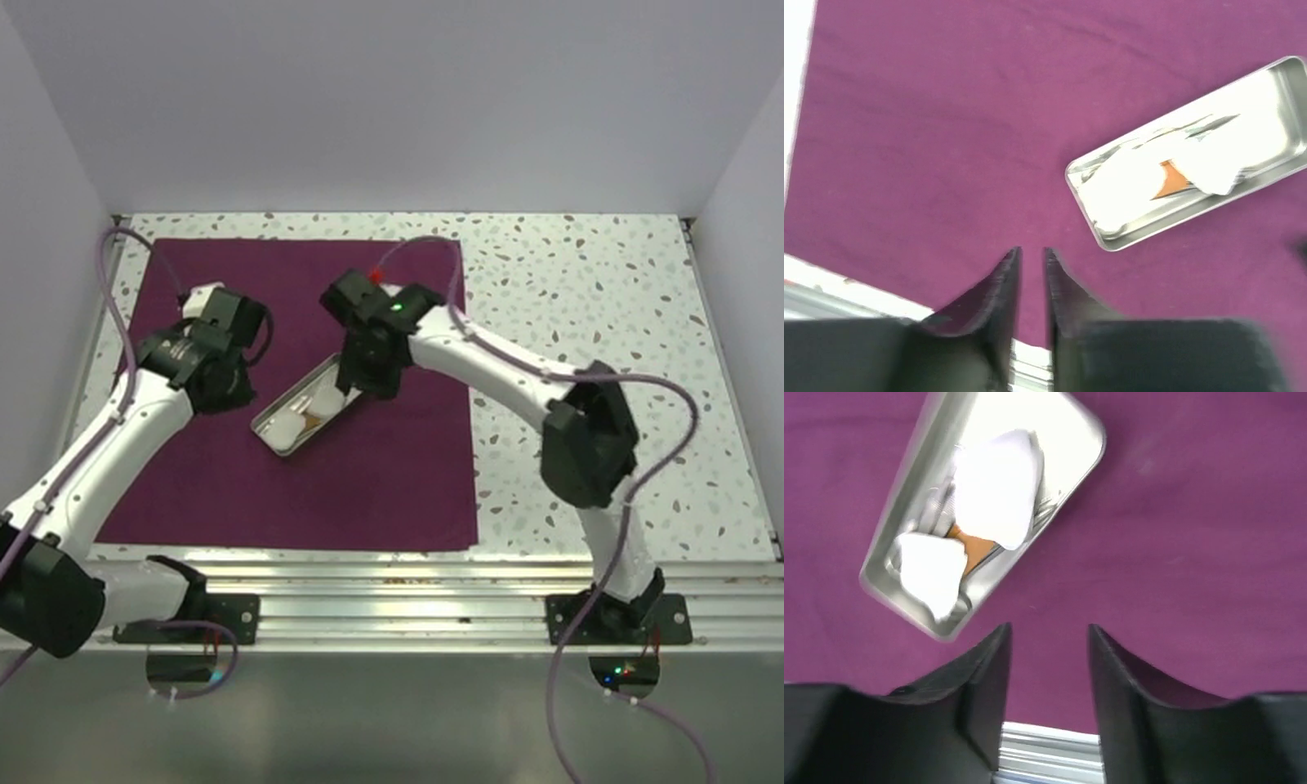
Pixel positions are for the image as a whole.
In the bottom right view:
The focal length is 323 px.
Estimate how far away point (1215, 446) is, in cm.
17.0
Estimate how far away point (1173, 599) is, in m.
0.22
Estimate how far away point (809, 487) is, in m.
0.24
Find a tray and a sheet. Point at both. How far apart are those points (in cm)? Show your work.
Tray: pixel (1029, 417), depth ≈ 17.8 cm
Sheet: pixel (1193, 514), depth ≈ 19.1 cm
Difference across the image ≈ 11.0 cm
Depth difference = 19.1 − 17.8 = 1.3 cm
Straight-line distance = √(difference across the image² + depth difference²) = √(11.0² + 1.3²) = 11.1 cm
